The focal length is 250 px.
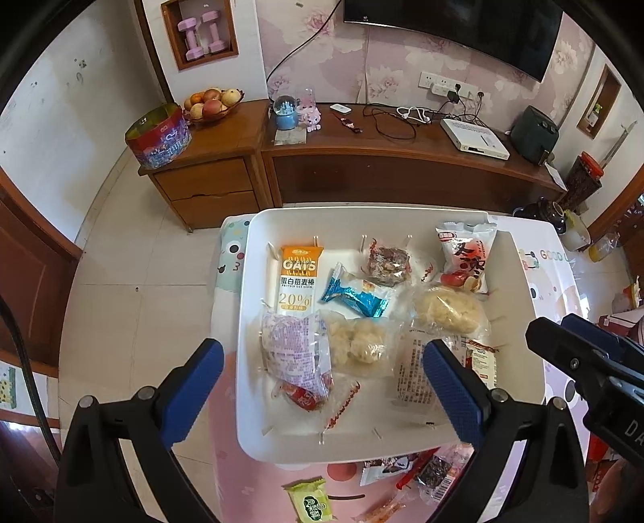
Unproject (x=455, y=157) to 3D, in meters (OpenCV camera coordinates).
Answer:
(0.580, -0.498, 0.865)

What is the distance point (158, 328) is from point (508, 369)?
121.4 centimetres

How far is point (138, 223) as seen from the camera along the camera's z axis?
1.20 meters

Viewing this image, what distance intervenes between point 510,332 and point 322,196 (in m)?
1.05

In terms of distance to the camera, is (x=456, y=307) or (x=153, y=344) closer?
(x=456, y=307)

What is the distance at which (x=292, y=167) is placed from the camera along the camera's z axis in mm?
976

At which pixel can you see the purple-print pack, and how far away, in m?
(296, 354), 0.203 m

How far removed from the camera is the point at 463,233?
264 millimetres

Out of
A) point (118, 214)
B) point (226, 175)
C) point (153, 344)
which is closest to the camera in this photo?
point (226, 175)

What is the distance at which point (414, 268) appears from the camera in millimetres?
301

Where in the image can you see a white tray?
(523, 382)

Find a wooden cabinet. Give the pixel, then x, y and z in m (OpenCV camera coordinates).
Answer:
[362, 161], at (0.171, -0.460, 0.935)

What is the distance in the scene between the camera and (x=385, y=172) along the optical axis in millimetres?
992

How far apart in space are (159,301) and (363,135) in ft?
3.88

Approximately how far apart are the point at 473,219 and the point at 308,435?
1.046ft

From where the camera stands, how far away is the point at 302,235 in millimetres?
293

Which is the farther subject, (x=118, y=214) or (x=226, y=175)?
(x=118, y=214)

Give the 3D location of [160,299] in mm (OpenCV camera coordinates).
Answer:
(-759, 124, 997)

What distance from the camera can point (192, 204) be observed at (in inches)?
37.71

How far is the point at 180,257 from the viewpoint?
1.09 metres

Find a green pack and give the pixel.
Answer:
(309, 500)
